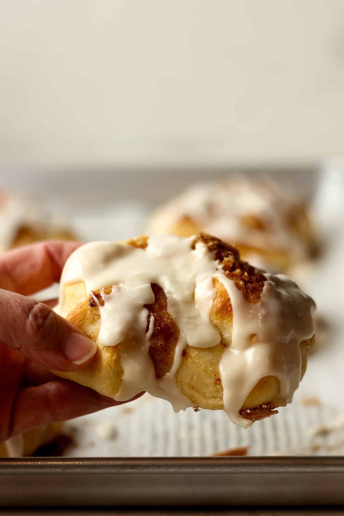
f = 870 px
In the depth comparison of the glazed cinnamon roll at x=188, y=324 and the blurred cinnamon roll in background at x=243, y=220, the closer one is the glazed cinnamon roll.
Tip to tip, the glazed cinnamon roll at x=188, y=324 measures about 3.5 in.
